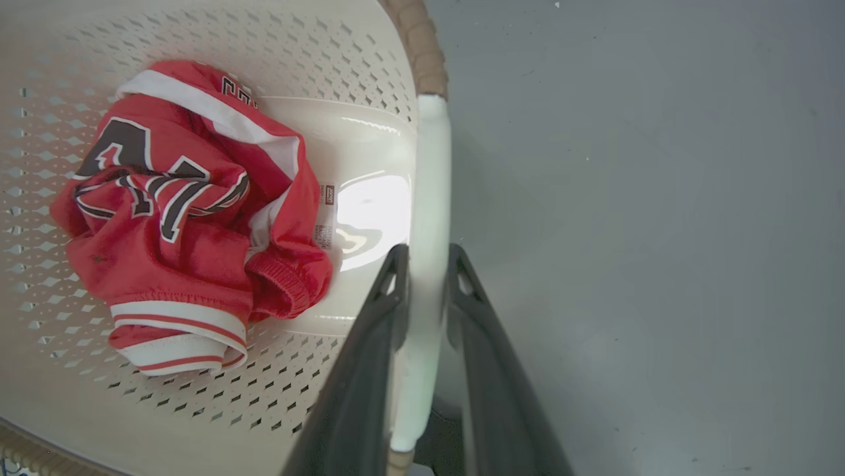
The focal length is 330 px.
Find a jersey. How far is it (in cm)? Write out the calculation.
Location: (183, 209)
Edges: (77, 274), (306, 159)
Size in pixels = √((306 − 77)² + (274 − 159)²) = 256 px
Physical size ≈ 14.8 cm
Distance = focal length × physical size / size in pixels = 330 × 14.8 / 256 = 19.1 cm
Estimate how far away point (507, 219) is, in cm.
26.4
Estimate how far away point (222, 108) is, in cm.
19.9
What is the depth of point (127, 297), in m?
0.176
